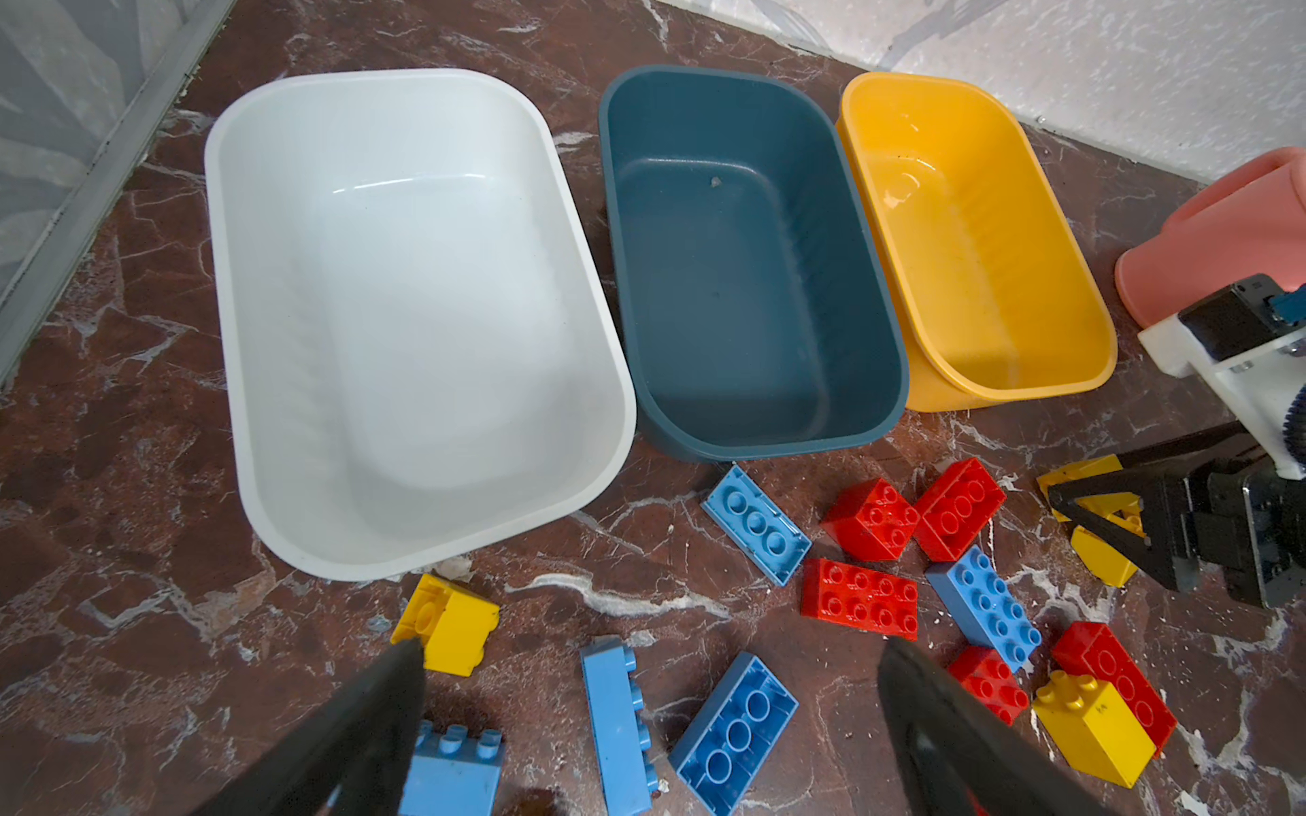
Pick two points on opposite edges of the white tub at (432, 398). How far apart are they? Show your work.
Real size ≈ 24.5 cm
Edges: (393, 71), (449, 555)
Size in the image = √((449 − 393)² + (555 − 71)²) = 487 px
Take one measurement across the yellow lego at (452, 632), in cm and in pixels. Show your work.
Real size ≈ 4.3 cm
Edges: (405, 610), (483, 647)
Size in the image = √((483 − 405)² + (647 − 610)²) = 86 px
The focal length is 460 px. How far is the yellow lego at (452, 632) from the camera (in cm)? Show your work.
Depth = focal length × real size ÷ size in the image = 460 × 4.3 ÷ 86 = 23.0 cm
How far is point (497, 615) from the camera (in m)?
0.23
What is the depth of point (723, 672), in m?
0.26
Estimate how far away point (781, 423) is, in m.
0.30
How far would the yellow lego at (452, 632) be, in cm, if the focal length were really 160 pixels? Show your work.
Depth = focal length × real size ÷ size in the image = 160 × 4.3 ÷ 86 = 8.0 cm
